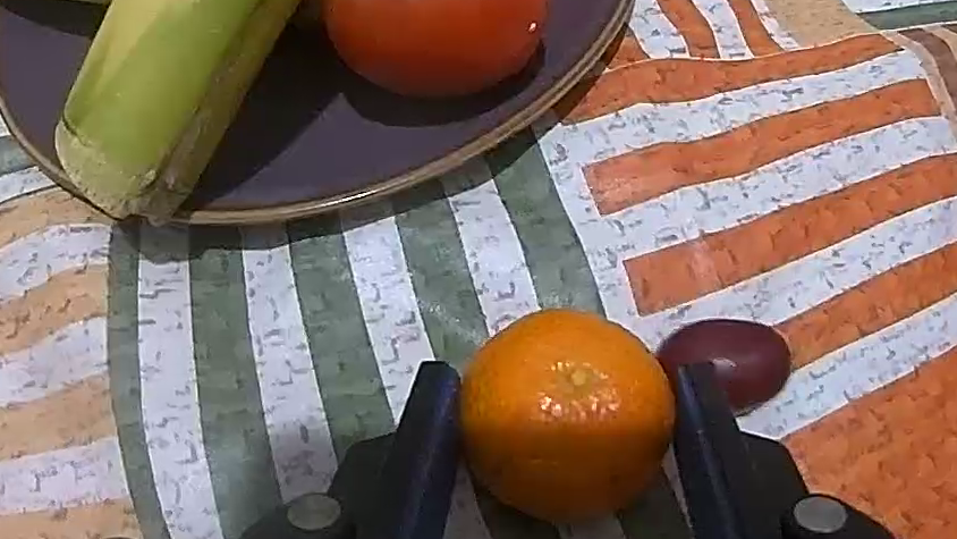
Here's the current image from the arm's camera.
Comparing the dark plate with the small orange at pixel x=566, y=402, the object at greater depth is the dark plate.
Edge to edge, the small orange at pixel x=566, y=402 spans 3.5 cm.
